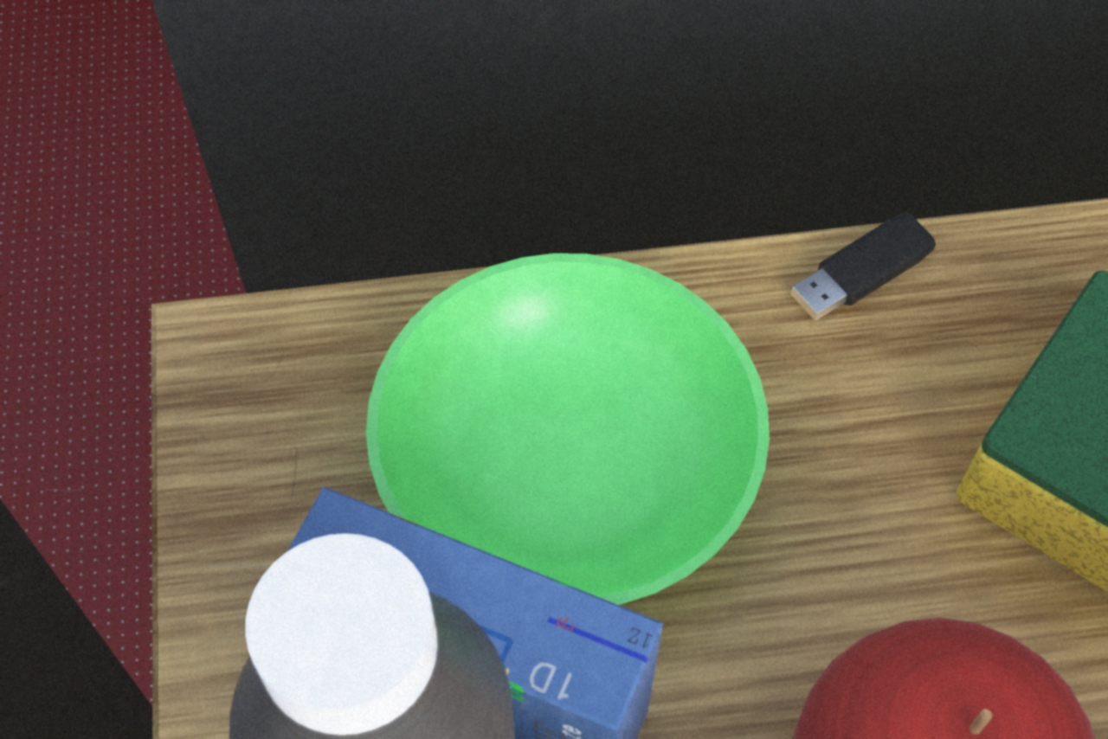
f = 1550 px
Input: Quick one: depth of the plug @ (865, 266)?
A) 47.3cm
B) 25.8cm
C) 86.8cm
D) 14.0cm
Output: A
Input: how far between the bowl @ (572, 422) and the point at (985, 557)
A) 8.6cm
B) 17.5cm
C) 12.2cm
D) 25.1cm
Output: C
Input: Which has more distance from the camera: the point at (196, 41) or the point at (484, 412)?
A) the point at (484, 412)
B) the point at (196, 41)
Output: B
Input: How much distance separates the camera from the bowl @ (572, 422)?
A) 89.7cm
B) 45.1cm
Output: B
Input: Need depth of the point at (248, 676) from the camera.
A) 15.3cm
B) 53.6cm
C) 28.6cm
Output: C
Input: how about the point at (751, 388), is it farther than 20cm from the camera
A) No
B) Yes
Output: B
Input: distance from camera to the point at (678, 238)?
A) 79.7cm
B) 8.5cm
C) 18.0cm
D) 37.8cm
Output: A
